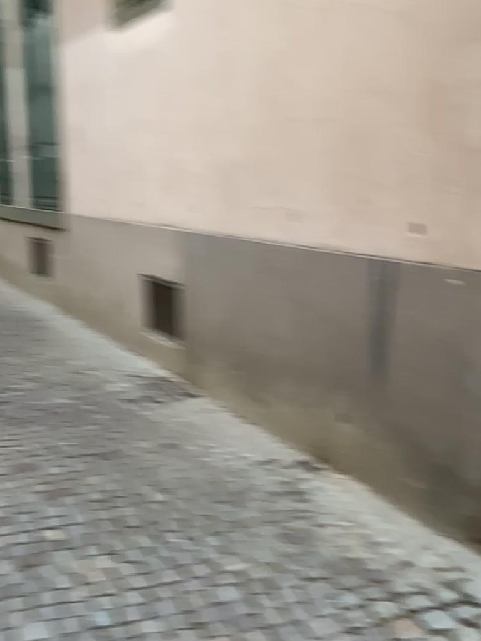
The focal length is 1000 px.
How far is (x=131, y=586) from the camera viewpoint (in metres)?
3.05

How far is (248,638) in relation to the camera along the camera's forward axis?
2.70 meters

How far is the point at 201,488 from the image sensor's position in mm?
3909

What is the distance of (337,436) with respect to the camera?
4030mm

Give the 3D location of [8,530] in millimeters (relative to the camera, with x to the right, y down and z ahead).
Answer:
(-822, 746, 3522)

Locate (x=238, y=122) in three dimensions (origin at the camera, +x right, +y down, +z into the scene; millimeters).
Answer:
(-7, -879, 4435)

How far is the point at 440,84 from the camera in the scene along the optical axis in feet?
10.6

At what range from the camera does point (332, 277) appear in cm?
387

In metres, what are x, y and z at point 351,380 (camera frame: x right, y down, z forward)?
(0.44, 0.24, 3.93)

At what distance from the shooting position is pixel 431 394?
3.35 meters

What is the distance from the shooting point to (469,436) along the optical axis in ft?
10.4

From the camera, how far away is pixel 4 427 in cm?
472

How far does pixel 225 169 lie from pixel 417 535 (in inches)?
78.2
